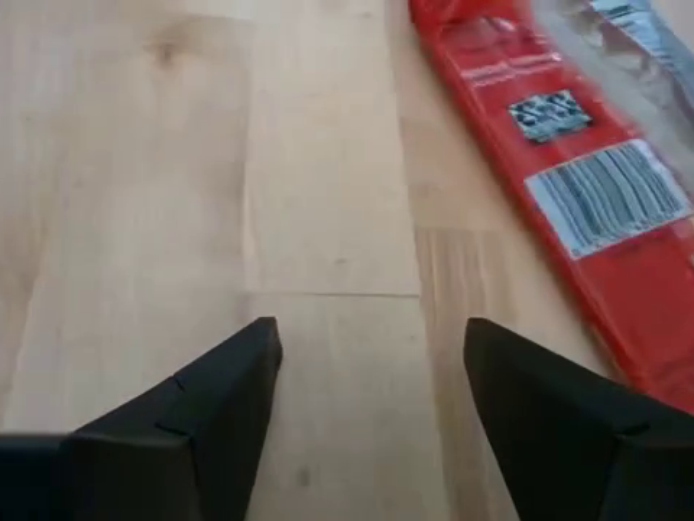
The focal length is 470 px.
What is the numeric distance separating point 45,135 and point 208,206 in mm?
49

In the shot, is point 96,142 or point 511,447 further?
point 96,142

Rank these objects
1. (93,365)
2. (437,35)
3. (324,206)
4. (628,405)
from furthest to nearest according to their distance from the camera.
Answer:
(437,35) → (324,206) → (93,365) → (628,405)

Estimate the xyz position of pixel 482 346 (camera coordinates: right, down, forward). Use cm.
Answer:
(2.8, 1.8, 9.7)

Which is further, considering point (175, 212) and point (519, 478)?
point (175, 212)

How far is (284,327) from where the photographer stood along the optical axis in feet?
0.347

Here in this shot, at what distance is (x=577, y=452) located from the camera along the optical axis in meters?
0.067

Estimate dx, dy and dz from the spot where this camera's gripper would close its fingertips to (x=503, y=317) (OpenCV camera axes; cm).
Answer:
(3.2, -0.6, 0.7)

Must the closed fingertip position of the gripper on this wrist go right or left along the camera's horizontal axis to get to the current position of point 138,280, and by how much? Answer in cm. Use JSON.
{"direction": "left", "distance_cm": 5.5}

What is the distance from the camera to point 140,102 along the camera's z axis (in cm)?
12.8

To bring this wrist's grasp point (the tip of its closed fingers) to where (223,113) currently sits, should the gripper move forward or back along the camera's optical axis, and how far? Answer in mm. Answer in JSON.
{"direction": "forward", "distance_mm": 20}

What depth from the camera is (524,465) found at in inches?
3.23

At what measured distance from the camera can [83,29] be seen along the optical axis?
0.137m

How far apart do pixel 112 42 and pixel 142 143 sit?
1.54 inches

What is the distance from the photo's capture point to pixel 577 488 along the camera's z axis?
0.067 m

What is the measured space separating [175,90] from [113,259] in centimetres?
5.3

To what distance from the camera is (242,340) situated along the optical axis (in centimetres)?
9.1

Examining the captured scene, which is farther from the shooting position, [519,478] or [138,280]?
[138,280]

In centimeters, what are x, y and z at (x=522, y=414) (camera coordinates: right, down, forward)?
(3.0, 2.7, 8.2)

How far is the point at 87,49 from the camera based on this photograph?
134 mm

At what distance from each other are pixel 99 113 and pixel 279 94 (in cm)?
5.0

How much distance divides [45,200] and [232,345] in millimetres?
66

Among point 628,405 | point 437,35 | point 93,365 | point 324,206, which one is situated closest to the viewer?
point 628,405

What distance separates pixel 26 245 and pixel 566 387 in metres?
0.118

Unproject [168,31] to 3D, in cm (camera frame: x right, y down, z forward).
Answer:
(-5.4, -7.0, 14.0)

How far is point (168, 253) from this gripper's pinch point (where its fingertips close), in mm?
54

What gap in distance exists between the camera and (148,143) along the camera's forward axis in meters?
0.123
